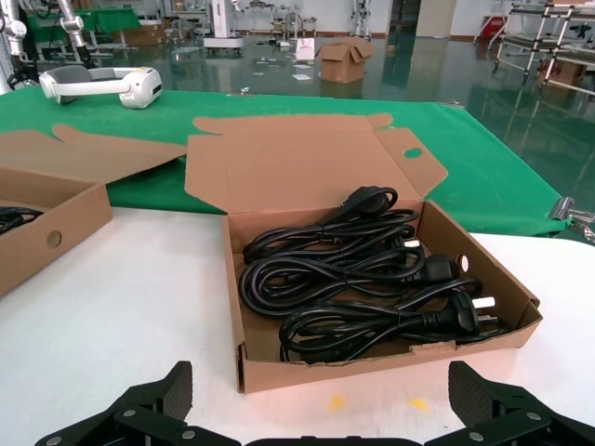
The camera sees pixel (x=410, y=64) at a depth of 13.9 feet.
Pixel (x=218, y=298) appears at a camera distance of 1.2 feet.
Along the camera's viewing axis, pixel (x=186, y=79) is 11.6 feet out.
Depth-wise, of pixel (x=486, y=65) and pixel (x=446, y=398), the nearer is pixel (x=446, y=398).
